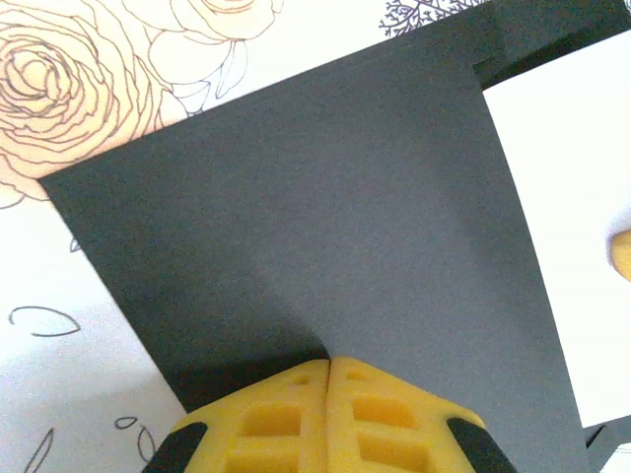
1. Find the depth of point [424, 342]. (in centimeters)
10.5 cm
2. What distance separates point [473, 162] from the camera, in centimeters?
10.7 cm
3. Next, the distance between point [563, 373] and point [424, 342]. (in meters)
0.068 m
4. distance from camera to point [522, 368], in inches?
4.9 in
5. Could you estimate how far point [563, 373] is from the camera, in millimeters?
135 mm
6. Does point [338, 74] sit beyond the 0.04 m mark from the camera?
yes
